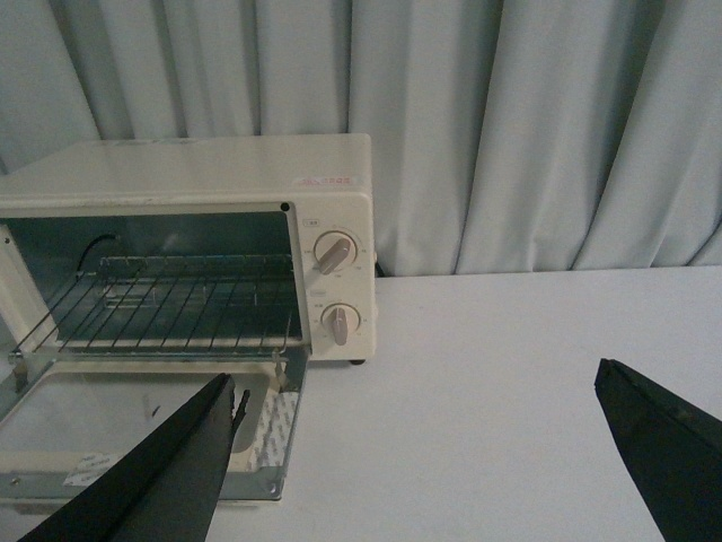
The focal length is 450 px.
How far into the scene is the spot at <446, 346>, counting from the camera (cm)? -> 49.9 centimeters, roughly.
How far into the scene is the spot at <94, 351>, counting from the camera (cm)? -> 44.7 centimeters, roughly.
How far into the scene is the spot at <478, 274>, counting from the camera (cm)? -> 62.6 centimeters, roughly.
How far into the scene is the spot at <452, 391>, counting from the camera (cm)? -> 44.1 centimeters, roughly.
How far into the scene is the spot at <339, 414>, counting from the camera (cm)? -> 41.7 centimeters, roughly.
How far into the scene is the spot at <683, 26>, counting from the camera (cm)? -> 43.5 centimeters, roughly.
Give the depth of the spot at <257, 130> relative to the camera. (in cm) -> 52.6 centimeters.
